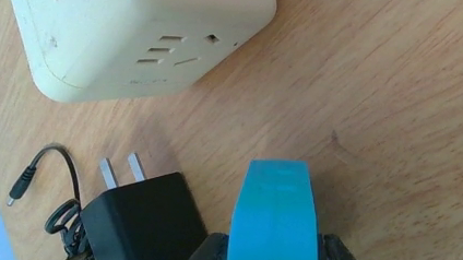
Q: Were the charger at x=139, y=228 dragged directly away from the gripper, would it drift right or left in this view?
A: Left
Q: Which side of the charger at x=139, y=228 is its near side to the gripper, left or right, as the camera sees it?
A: Right
